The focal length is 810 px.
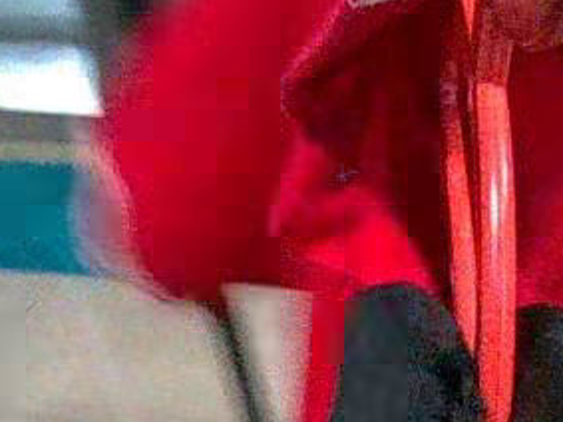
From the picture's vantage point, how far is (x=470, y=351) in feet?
0.25

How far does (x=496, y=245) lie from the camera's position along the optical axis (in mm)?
83

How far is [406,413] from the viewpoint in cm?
6.5

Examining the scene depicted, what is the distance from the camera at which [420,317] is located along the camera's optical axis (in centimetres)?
7.6

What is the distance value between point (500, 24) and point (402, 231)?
40mm

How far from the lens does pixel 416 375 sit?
69mm

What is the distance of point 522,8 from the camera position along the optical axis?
73mm

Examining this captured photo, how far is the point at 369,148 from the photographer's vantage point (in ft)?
0.40

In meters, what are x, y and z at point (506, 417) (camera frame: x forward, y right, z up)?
(0.072, 0.021, -0.019)

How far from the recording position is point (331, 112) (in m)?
0.12

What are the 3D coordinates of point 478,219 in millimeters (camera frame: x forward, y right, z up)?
(87, 22, -1)

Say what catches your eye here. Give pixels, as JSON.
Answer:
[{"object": "thin red hanger", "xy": [484, 219]}]
